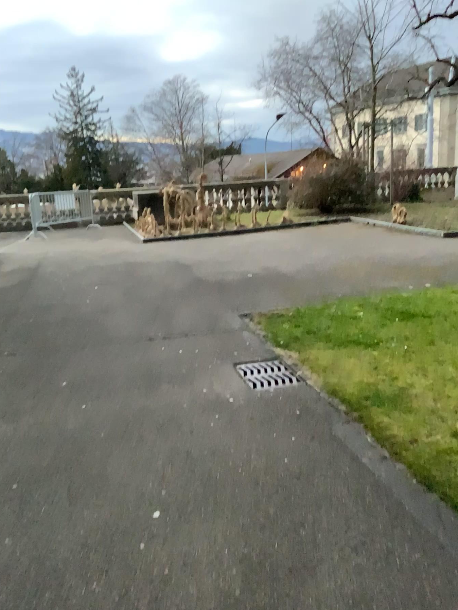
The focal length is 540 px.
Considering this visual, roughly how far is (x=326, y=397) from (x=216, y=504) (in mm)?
1325

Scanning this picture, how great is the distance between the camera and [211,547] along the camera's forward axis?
7.27 feet

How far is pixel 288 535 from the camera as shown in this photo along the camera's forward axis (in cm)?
228

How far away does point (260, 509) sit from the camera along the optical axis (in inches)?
96.4

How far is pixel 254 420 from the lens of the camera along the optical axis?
3306 millimetres

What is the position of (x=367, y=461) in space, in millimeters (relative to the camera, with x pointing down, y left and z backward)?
(796, -702, -2789)

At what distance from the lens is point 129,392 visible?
12.4 ft

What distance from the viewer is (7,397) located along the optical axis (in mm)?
3758

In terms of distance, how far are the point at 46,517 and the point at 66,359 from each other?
213 cm

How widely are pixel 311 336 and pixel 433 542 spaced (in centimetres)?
267

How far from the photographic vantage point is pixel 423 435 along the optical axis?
2958 millimetres

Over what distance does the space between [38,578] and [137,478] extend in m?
0.71

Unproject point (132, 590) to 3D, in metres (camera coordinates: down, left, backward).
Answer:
(1.05, 0.35, -2.01)

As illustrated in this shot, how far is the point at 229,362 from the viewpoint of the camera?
4.32 metres

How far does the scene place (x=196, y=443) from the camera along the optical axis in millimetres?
3064

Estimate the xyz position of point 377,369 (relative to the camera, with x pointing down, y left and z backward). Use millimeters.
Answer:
(463, -1062, -3910)

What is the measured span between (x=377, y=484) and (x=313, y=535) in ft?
1.61

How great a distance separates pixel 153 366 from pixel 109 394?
57cm
